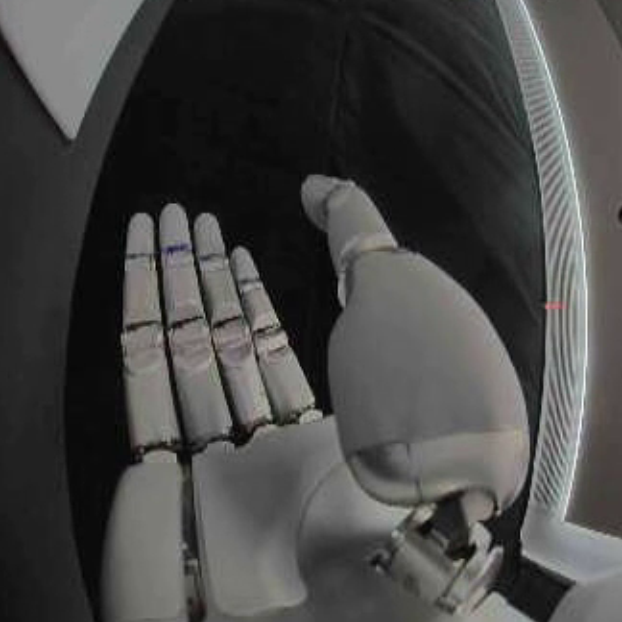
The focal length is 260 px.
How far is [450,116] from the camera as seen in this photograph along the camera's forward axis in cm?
84.5

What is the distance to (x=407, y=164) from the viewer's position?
2.494 ft

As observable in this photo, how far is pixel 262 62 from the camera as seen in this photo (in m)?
0.588

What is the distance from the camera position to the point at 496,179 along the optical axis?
942 millimetres

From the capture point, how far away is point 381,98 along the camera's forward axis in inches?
28.65

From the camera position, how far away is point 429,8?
841 mm

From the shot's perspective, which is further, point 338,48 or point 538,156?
point 538,156

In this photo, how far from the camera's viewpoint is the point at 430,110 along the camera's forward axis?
0.807m

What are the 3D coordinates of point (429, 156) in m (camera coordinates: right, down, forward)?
(0.427, -0.439, 0.795)

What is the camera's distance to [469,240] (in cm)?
85.5

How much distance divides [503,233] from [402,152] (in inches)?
24.50

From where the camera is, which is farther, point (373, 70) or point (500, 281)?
point (500, 281)

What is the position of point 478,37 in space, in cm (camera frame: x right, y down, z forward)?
(104.3, -132.8, 99.8)

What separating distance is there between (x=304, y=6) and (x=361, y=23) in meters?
0.234

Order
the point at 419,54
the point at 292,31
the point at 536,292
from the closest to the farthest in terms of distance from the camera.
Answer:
the point at 292,31, the point at 419,54, the point at 536,292

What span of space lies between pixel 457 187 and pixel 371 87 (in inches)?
17.71

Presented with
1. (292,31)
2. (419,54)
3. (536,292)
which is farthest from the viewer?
(536,292)

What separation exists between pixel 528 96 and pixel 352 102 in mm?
1670

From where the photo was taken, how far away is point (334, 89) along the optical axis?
0.669 meters

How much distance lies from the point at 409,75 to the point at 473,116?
401 mm

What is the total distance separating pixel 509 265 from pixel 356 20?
106.5cm

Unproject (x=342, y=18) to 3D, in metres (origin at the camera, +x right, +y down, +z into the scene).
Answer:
(0.107, -0.846, 0.679)

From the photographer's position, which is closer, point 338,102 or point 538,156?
point 338,102
